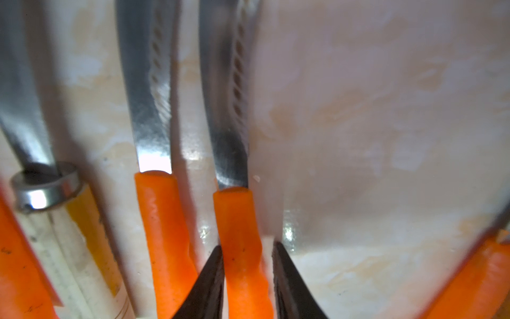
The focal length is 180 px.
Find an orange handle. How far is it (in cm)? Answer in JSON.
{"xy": [250, 305], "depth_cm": 8.7}
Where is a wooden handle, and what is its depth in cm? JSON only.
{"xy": [64, 230], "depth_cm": 6.9}
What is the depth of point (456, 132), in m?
0.064
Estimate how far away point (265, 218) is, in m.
0.085
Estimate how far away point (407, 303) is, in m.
0.115
